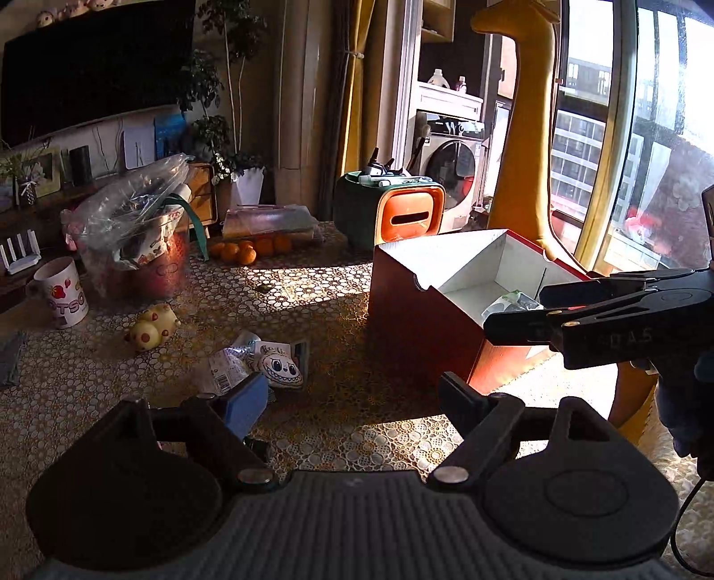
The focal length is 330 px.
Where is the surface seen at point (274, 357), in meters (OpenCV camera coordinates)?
(-0.079, 0.061, 0.331)

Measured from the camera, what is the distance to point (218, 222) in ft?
5.841

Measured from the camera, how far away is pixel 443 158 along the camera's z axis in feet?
6.356

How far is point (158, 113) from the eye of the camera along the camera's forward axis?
4.865ft

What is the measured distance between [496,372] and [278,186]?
1.801 m

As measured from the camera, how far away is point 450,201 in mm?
2158

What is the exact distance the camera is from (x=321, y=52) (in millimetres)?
1427

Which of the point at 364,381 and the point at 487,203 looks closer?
the point at 364,381

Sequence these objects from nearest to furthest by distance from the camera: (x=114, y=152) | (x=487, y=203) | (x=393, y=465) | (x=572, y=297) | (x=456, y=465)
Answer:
(x=456, y=465)
(x=572, y=297)
(x=393, y=465)
(x=114, y=152)
(x=487, y=203)

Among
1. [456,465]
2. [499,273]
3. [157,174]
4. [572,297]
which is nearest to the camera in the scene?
[456,465]

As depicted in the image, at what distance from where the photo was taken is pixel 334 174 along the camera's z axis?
5.685 feet

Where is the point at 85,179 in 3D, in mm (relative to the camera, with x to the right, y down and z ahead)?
(-1484, -654, 1320)

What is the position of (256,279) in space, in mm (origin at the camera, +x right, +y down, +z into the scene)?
(-167, -32, 562)

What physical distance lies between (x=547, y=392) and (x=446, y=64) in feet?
8.258

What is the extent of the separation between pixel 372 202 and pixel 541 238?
1.641 ft

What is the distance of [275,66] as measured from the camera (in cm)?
151.2

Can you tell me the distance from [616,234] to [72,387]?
2.628m

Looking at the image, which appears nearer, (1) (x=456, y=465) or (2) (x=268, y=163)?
(1) (x=456, y=465)

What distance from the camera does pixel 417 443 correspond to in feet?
1.011

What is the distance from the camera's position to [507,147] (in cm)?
74.9

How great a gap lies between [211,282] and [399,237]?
360mm

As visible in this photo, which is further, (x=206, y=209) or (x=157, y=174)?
(x=206, y=209)

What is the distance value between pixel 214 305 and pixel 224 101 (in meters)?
1.595
